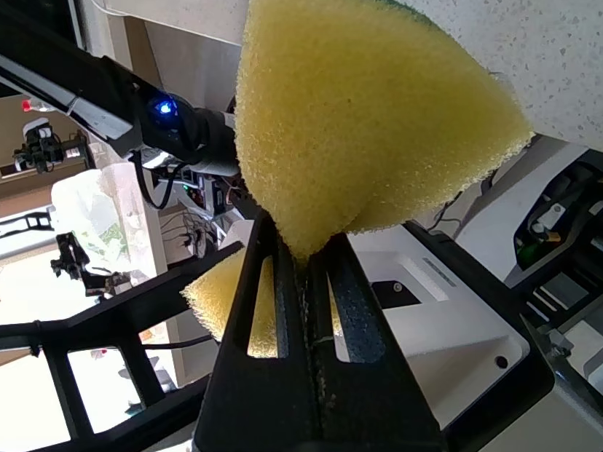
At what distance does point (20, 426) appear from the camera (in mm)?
3147

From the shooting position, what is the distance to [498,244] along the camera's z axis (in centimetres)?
114.6

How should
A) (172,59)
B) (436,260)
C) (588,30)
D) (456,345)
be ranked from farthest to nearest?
(172,59) > (436,260) > (456,345) > (588,30)

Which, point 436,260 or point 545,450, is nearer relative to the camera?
point 545,450

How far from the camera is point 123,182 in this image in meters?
1.517

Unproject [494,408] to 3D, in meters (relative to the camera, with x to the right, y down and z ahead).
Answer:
(0.170, 0.162, 0.430)

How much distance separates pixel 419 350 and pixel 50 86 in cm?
42.2

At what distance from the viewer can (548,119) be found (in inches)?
12.97

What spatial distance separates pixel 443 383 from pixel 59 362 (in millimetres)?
313

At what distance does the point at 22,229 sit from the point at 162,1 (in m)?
1.993

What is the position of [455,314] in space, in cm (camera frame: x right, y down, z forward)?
(12.7, 7.4, 40.4)

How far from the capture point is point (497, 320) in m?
0.437

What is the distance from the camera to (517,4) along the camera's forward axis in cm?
32.4

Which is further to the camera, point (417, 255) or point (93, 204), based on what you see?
point (93, 204)

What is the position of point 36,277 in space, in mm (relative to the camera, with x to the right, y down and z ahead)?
(-2425, 473, 4040)

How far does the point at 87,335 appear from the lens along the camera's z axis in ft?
0.904

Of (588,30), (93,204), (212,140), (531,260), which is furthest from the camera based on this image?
(93,204)

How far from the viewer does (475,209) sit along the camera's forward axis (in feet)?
3.865

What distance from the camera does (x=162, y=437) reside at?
0.246 m

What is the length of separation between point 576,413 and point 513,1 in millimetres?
307

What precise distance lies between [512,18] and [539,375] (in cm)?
28.0

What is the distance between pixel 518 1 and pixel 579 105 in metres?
0.079

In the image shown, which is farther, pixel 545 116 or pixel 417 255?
pixel 417 255
